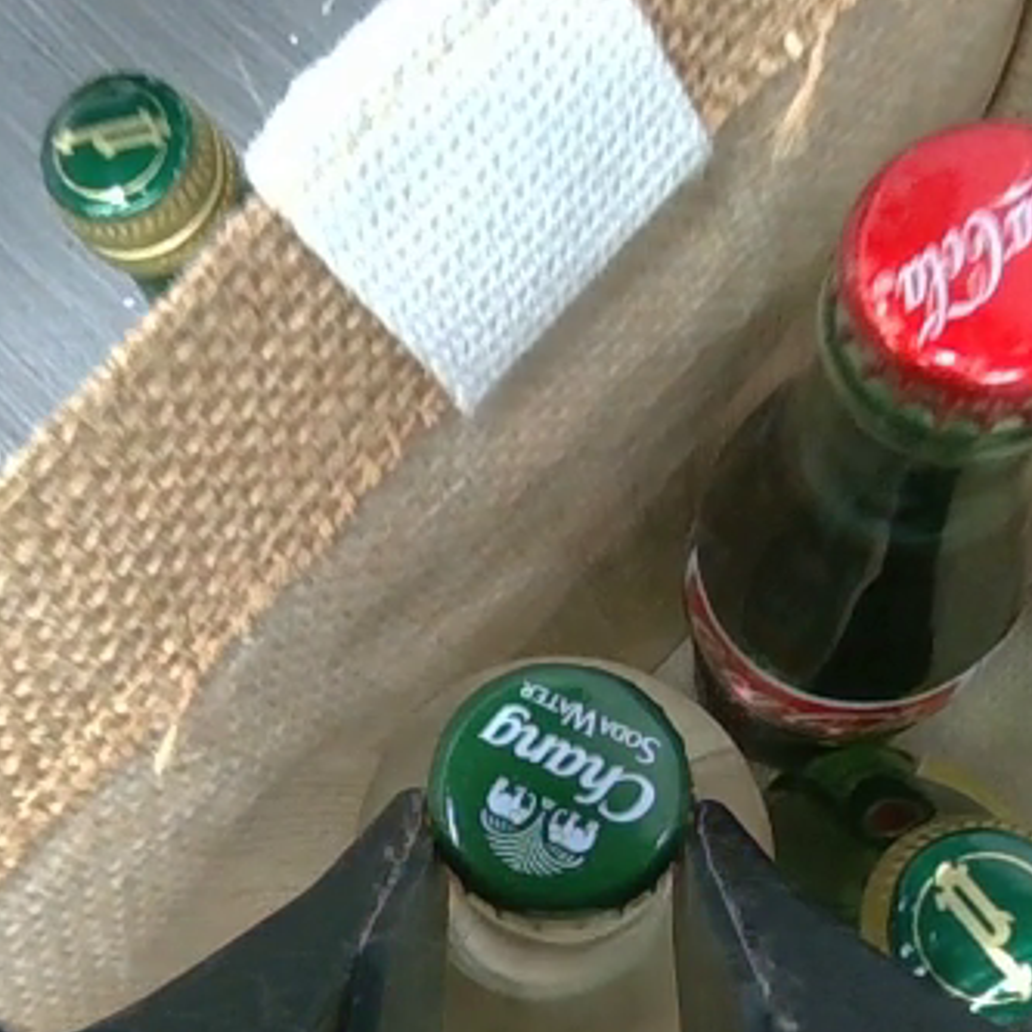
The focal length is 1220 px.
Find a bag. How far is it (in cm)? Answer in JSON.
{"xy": [82, 742], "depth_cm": 12.7}
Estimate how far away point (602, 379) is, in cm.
14.6
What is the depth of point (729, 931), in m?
0.099
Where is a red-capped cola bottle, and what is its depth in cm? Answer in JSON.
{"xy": [860, 562], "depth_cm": 15.8}
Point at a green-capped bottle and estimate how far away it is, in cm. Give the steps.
Position in the image: (144, 175)
Endpoints: (78, 233), (196, 106)
Size in the image = sqrt((196 - 78)^2 + (233 - 106)^2) = 173 px
Physical size: about 2.6 cm
Distance from the camera = focal length * physical size / size in the image = 1220 * 2.6 / 173 = 18.3 cm
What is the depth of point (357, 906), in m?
0.104
